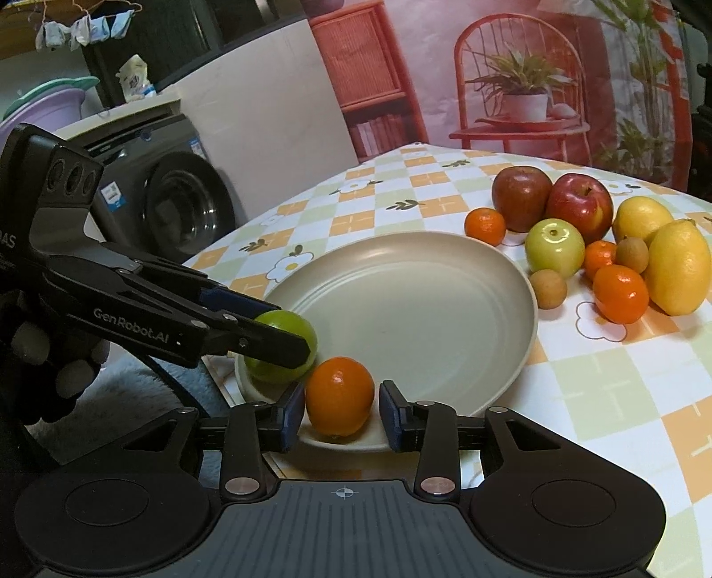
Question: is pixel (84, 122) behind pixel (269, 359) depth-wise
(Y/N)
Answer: Y

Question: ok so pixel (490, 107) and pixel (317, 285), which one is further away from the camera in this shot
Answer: pixel (490, 107)

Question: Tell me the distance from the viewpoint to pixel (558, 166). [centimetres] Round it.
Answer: about 38 cm

